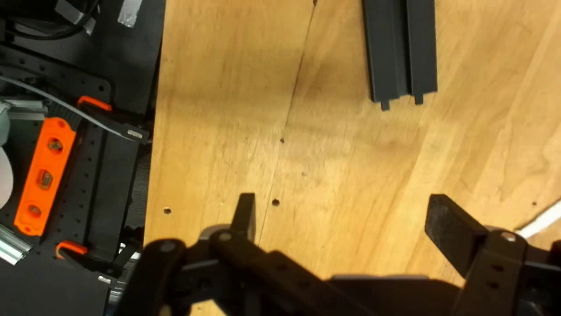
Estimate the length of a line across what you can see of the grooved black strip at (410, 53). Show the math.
Physical span ~ 6.8 cm
Endpoints: (366, 55), (436, 53)
Span in pixels = sqrt((436 - 366)**2 + (55 - 53)**2) = 70 px
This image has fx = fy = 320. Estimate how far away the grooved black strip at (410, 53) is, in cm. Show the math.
Distance from the camera = focal length * physical span / span in pixels = 320 * 6.8 / 70 = 31.1 cm
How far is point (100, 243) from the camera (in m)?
0.500
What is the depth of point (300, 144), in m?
0.362
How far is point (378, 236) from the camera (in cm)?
39.7
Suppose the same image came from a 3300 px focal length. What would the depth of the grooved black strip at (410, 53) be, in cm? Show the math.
Distance from the camera = focal length * physical span / span in pixels = 3300 * 6.8 / 70 = 320.6 cm
